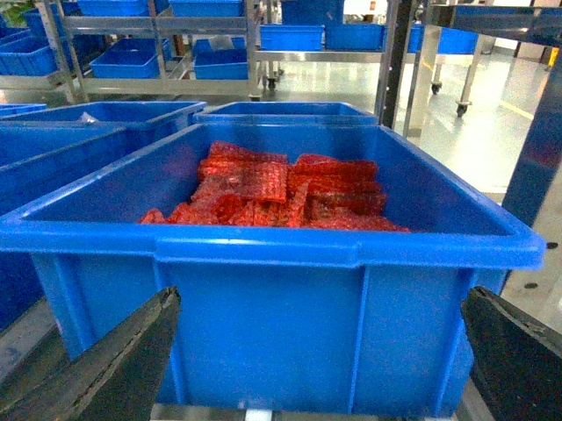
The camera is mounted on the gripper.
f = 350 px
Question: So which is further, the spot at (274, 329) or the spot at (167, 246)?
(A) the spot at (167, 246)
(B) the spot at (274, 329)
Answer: (B)

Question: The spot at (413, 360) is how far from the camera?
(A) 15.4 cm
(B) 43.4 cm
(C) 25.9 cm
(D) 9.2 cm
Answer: (C)

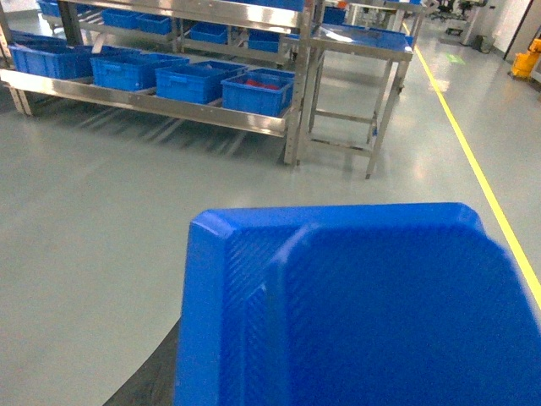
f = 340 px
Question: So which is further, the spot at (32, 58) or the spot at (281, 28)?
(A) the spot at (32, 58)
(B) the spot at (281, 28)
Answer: (A)

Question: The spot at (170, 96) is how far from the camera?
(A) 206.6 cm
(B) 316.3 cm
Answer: (A)

